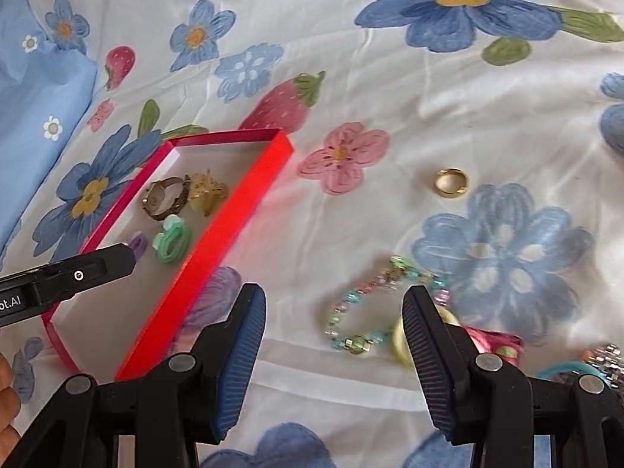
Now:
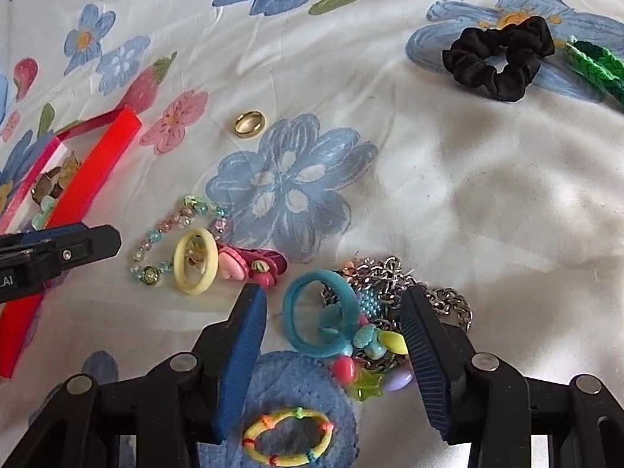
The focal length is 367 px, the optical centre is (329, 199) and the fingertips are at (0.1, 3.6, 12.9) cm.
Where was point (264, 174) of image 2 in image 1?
[481, 245]
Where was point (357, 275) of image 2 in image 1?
[598, 365]
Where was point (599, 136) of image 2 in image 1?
out of view
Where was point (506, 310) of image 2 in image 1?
out of view
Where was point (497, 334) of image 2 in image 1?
out of view
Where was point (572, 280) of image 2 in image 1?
out of view
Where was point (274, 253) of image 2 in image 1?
[514, 337]
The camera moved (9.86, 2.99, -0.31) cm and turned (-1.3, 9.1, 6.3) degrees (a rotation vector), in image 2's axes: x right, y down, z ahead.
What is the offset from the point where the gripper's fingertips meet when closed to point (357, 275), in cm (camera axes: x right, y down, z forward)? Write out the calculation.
Match in image 1: (598, 365)
Lens distortion: too large to triangulate
Depth ≈ 14.9 cm
Right of the camera = (x - centre x) * depth / focal length = (357 - 329) * 14.9 / 367 = 1.1 cm
Down from the camera = (y - centre y) * depth / focal length = (275 - 199) * 14.9 / 367 = 3.1 cm
From the fingertips = (right, down, depth) - fingertips = (1.1, 3.1, 14.9) - (0.1, 3.6, 12.9) = (1.0, -0.5, 2.0) cm
Between the fingers? no
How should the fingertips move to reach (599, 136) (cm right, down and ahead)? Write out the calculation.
Match in image 1: out of view, so can't triangulate
Depth ≈ 15.1 cm
Right of the camera ≈ 14.1 cm
Down from the camera ≈ -3.3 cm
From the fingertips = (right, down, depth) - fingertips = (14.1, -3.3, 15.1) - (0.1, 3.6, 12.9) = (14.0, -6.9, 2.2) cm
Between the fingers? no
